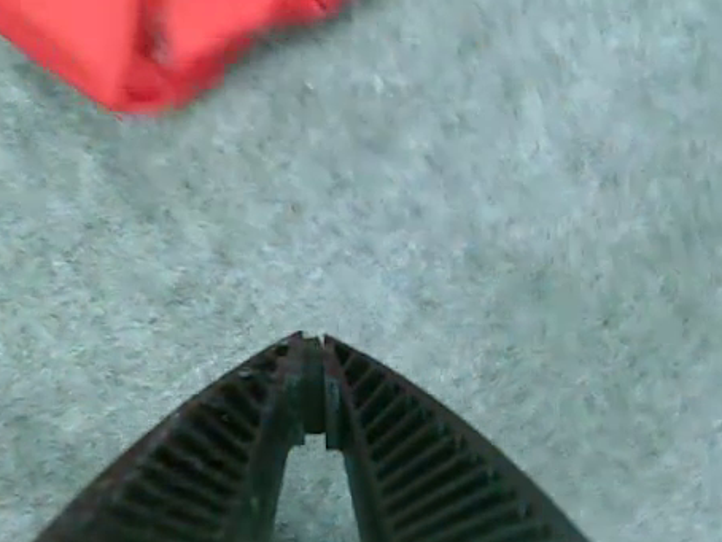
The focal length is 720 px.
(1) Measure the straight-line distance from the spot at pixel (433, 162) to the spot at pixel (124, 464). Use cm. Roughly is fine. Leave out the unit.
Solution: 17
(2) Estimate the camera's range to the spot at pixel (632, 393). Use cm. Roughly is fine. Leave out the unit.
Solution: 30
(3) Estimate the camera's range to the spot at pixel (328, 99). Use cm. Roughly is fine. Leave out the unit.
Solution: 23
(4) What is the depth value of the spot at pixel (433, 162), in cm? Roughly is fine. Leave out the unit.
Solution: 25
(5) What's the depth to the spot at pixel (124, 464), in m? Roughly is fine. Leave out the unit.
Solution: 0.10
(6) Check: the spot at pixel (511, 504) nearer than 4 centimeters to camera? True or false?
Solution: false
